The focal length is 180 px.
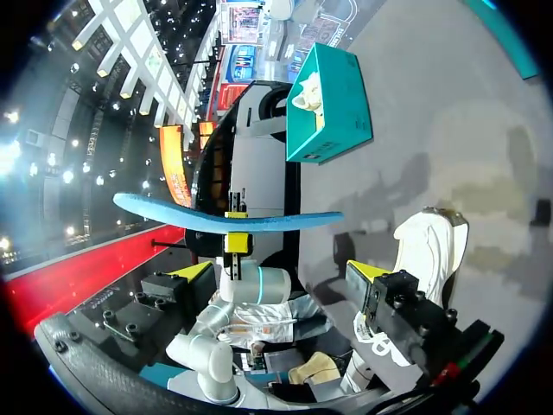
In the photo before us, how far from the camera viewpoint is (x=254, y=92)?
8.679 ft

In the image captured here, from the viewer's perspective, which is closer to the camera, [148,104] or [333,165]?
[333,165]

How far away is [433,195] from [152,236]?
747.2 cm

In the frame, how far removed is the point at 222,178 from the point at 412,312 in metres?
2.748

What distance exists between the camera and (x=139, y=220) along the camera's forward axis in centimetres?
503.3

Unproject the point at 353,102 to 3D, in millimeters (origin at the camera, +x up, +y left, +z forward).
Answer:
(245, -186, 391)

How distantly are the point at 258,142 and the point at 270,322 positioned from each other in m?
2.336

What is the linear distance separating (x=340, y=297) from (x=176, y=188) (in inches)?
270.91

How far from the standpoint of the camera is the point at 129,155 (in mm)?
4283

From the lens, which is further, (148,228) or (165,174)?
(165,174)

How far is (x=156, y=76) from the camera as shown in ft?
14.373

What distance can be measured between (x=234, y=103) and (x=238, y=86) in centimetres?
515.9

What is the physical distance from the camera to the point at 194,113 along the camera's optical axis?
633.1cm

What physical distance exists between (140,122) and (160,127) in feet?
3.675

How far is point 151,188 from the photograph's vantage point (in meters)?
5.523

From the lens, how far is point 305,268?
89.5 cm

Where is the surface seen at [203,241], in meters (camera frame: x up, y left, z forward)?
(-0.068, 0.123, 0.269)

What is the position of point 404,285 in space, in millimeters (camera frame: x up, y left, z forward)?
(-39, -57, 62)

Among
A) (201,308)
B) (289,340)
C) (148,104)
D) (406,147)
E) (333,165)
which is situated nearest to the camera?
(201,308)

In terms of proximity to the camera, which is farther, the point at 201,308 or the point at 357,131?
the point at 357,131

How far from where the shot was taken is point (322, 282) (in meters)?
0.682

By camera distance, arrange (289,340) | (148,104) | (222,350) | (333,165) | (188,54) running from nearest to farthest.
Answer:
(222,350) < (333,165) < (289,340) < (148,104) < (188,54)

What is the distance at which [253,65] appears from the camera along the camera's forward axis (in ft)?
19.053
